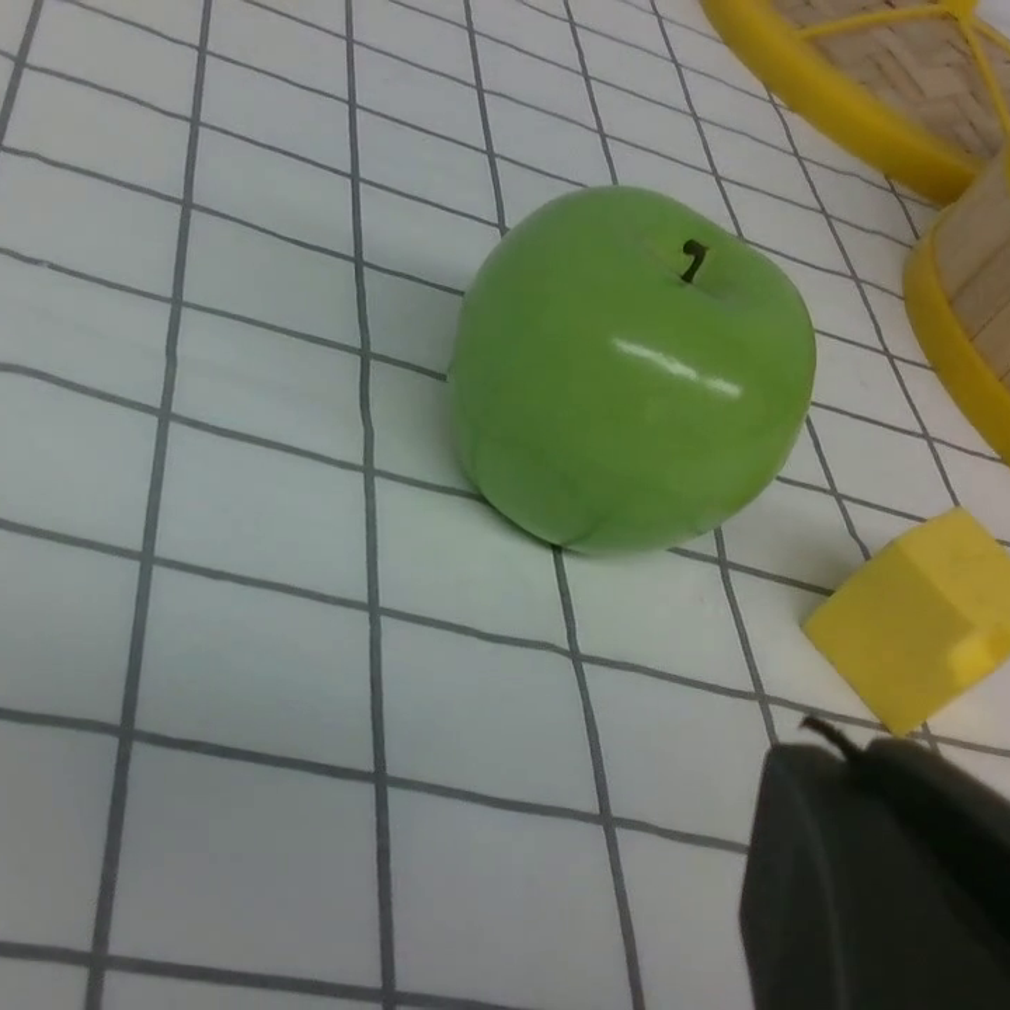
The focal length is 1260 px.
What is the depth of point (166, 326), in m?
0.284
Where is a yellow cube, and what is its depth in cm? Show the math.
Pixel: (933, 615)
Edge pixels: (851, 686), (1007, 553)
Size in the image = sqrt((1007 - 851)^2 + (686 - 553)^2) = 205 px
Real size ≈ 4.7 cm
Distance from the camera = focal length * real size / size in the image = 1260 * 4.7 / 205 = 28.9 cm
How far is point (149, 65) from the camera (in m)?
0.350
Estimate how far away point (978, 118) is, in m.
0.523
